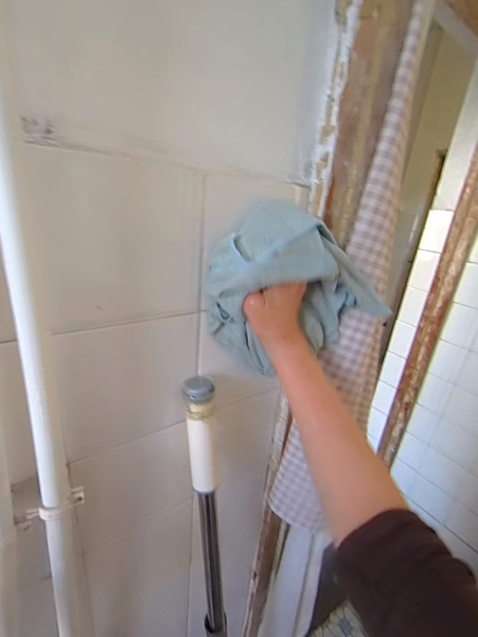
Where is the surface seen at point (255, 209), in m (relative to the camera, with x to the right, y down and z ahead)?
(0.017, -0.118, 0.323)

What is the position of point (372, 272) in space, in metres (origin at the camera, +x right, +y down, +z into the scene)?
(0.179, -0.062, 0.401)

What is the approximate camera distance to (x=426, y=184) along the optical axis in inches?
89.27

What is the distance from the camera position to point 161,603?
52.3cm

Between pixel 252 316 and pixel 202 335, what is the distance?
0.067m

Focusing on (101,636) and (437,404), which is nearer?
(101,636)

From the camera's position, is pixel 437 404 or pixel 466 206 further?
pixel 437 404

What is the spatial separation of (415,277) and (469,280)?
0.621 feet

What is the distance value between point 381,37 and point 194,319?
0.377 meters

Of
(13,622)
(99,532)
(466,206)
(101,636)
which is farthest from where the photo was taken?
(466,206)

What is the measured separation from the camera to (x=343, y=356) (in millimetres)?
440

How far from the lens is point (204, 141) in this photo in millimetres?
306

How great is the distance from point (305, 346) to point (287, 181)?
0.203 metres

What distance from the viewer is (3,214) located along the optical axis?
0.181 meters

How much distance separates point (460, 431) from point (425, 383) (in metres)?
0.207

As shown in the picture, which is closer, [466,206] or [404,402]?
[466,206]

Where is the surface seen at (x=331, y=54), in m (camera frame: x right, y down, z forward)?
(0.104, -0.297, 0.335)

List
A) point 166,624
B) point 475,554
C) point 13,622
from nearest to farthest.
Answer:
1. point 13,622
2. point 166,624
3. point 475,554

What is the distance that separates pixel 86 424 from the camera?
1.036ft

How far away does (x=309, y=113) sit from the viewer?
0.357 meters

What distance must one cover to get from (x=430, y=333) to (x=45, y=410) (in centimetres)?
134.3

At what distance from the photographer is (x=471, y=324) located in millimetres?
1097

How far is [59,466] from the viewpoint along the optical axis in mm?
261
